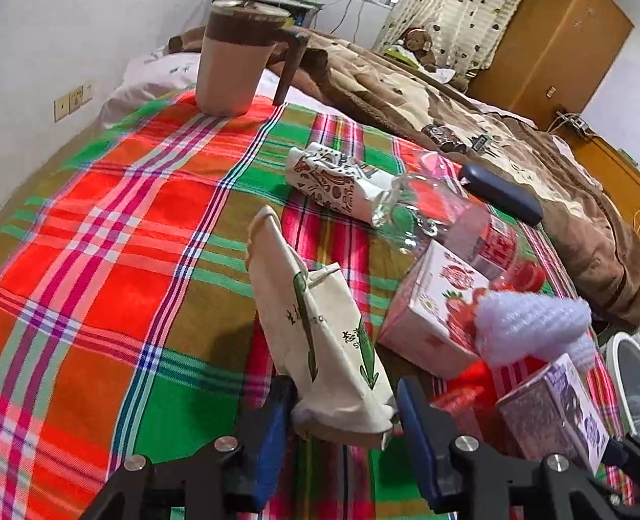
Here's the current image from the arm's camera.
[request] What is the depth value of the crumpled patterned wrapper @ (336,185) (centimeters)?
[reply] 22 centimeters
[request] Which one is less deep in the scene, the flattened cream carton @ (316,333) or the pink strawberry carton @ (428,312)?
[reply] the flattened cream carton
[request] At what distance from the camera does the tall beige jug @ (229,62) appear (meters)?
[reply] 0.27 meters
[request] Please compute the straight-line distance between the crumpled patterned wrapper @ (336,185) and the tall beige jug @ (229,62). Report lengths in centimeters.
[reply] 20 centimeters
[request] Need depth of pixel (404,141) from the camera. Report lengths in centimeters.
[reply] 41 centimeters
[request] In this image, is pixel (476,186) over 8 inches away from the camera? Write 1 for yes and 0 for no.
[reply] 1
